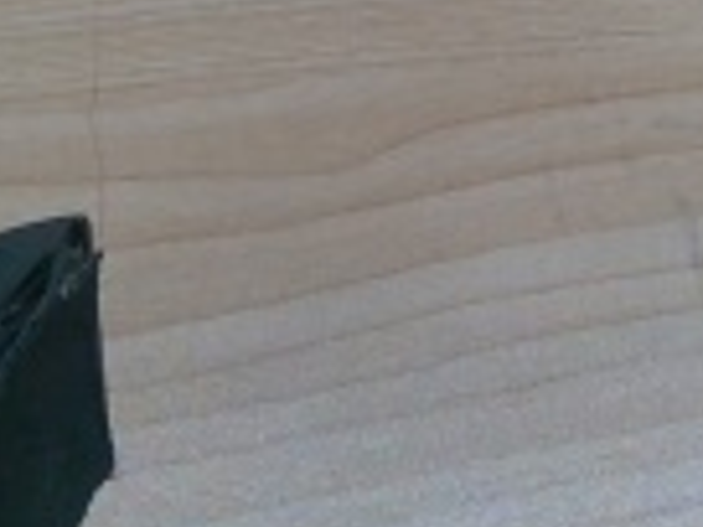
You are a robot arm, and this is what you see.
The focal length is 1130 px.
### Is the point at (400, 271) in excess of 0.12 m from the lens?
yes

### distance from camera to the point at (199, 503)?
15.3 cm

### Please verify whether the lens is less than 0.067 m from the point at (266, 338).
no

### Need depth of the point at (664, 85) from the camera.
18.3 cm

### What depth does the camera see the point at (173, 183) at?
17.7 cm

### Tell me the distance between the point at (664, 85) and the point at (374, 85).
4.8 cm

